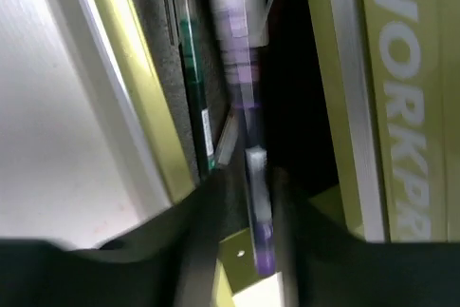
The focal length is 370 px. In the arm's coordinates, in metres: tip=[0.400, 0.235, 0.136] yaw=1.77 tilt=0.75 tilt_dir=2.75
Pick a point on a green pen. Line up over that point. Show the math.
Green pen: pixel (189, 82)
Where the gripper would land: (174, 114)
Offset right in the image ≈ 0.006 m
Offset up in the image ≈ 0.024 m
Image right, in the arm's axes = (cos(yaw), sin(yaw)) = (cos(1.77), sin(1.77)) = (-0.198, 0.980)
Image up, in the arm's axes = (-sin(yaw), cos(yaw)) = (-0.980, -0.198)
Move = offset right × image right + offset up × image up = 0.006 × (-0.198, 0.980) + 0.024 × (-0.980, -0.198) = (-0.025, 0.001) m
Goal = tip + move = (0.400, 0.235) + (-0.025, 0.001) = (0.375, 0.236) m
Distance to move = √((-0.025)² + 0.001²) = 0.025 m
Lined up to begin with (within 0.02 m)? 0.025 ≥ 0.02, so no
